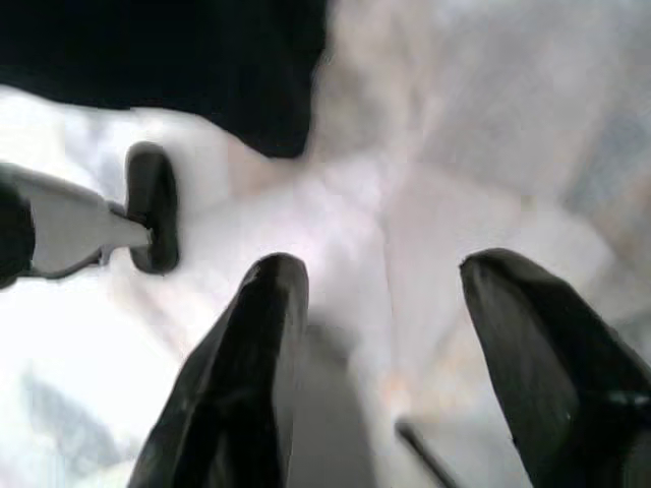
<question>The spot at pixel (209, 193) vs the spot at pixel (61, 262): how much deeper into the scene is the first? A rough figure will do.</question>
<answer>about 27cm</answer>
